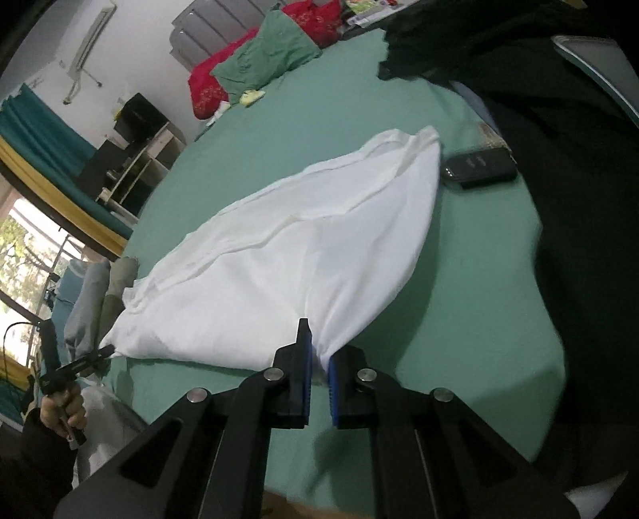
Which sits further from the lens, the black remote near (479, 168) or the surface at (456, 103)?
a) the black remote near (479, 168)
b) the surface at (456, 103)
b
Do you think the surface at (449, 179) or the surface at (391, 355) is closer to the camera?
a) the surface at (391, 355)
b) the surface at (449, 179)
a
Distance between the black remote near (479, 168) and the surface at (343, 438) please
a) 0.333 m
b) 0.202 m
b
In this picture, how far from the camera is the surface at (419, 348)?
a) 0.128 m
b) 0.059 m
a
